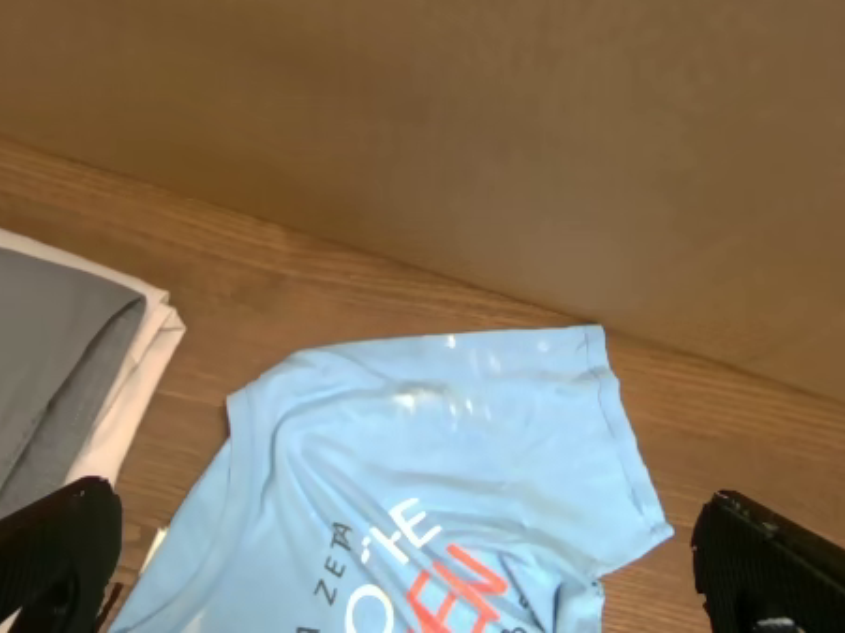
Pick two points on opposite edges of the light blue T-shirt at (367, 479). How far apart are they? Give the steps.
True span ≈ 34.9 cm
Edges: (201, 479), (649, 479)
Apparent span = 649 - 201 = 448 px
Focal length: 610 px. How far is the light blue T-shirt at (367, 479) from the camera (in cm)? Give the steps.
Depth = focal length × true span / apparent span = 610 × 34.9 / 448 = 47.5 cm
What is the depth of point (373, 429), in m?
0.46
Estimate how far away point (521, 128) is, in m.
0.36
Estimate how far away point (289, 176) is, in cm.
45.4
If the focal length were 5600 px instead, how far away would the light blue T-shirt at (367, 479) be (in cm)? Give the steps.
Depth = focal length × true span / apparent span = 5600 × 34.9 / 448 = 436.2 cm
